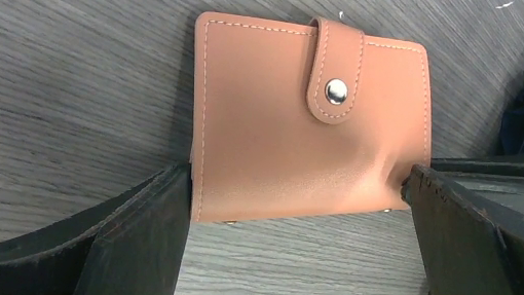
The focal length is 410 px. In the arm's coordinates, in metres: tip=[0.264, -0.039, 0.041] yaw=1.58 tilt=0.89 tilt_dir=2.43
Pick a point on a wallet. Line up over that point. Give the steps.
Wallet: pixel (309, 131)
Spot straight below the gripper: (296, 168)
Offset right in the image ≈ 0.007 m
Offset up in the image ≈ 0.014 m
Image right, in the arm's axes = (cos(yaw), sin(yaw)) = (cos(1.58), sin(1.58)) = (-0.009, 1.000)
Image up, in the arm's axes = (-sin(yaw), cos(yaw)) = (-1.000, -0.009)
Move = offset right · image right + offset up · image up = 0.007 · (-0.009, 1.000) + 0.014 · (-1.000, -0.009) = (-0.014, 0.007) m
New position = tip + move = (0.264, -0.039) + (-0.014, 0.007) = (0.250, -0.032) m
Distance to move = √((-0.014)² + 0.007²) = 0.016 m
Lined up already (within 0.02 m)? 0.016 < 0.02, so yes
